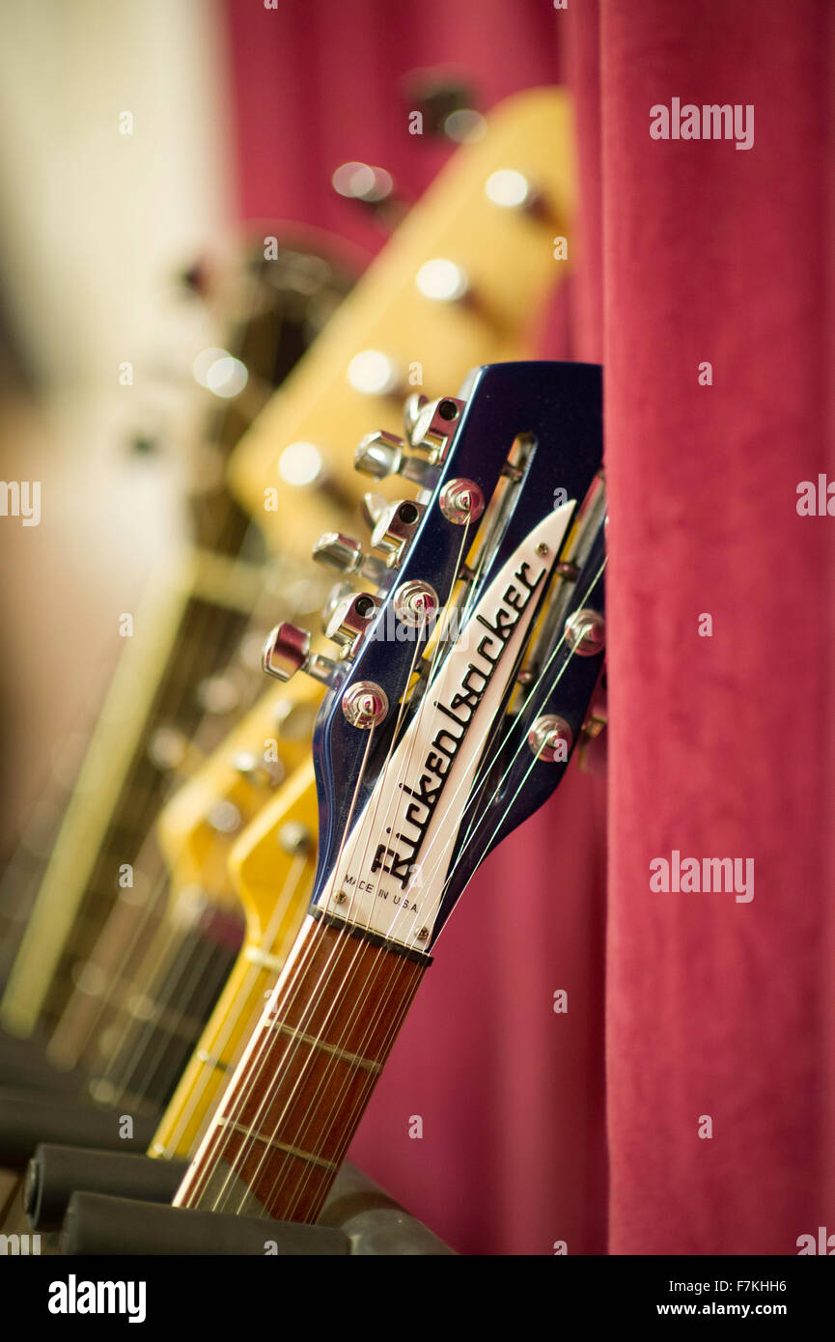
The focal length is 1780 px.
What's the depth of the rickenbacker logo in this frame? (in centimeters) Digits only. -> 55.9
What's the depth of the blue guitar headstock located at <458, 644> in this frame? (in centimeters) Digits only. -> 55.7
Compare the guitar neck located at <303, 1076> with the point at <544, 1126>: which one is closer to the camera? -> guitar neck located at <303, 1076>
Would the point at <161, 1054> be more than 46cm from the camera in this shot? (Y/N) -> Y
